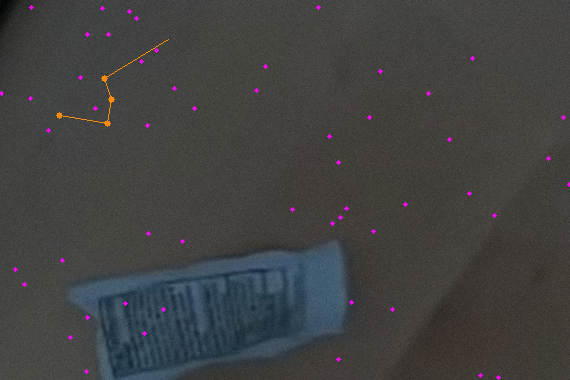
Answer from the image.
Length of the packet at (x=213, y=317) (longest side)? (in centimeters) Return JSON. {"estimate_cm": 5.8}
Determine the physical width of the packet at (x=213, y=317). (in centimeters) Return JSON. {"estimate_cm": 2.3}
